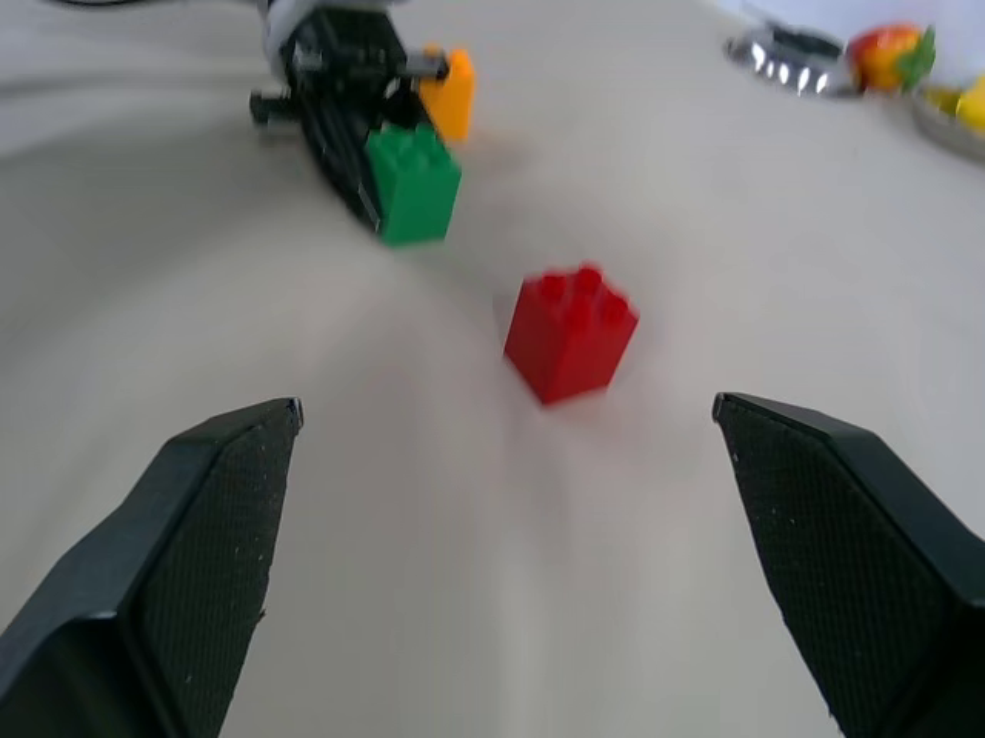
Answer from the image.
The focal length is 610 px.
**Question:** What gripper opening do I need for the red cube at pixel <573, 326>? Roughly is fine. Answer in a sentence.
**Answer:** A grasp on the red cube at pixel <573, 326> requires a jaw opening of about 5 cm.

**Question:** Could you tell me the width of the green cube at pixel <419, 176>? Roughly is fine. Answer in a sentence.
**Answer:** A gripper closing on the green cube at pixel <419, 176> needs an opening of about 4 cm.

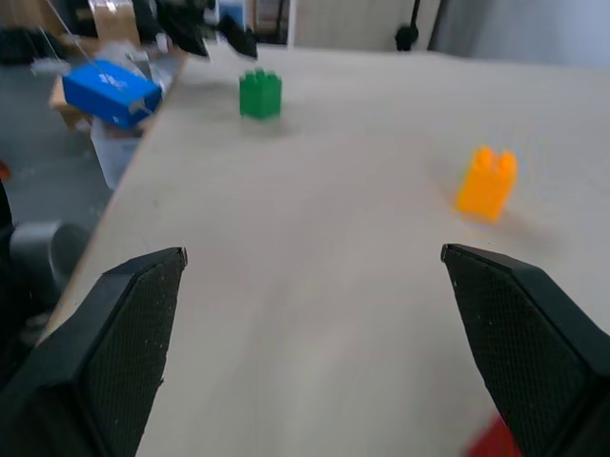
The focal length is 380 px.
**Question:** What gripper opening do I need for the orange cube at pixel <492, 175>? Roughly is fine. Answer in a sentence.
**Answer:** A grasp on the orange cube at pixel <492, 175> requires a jaw opening of about 3 cm.

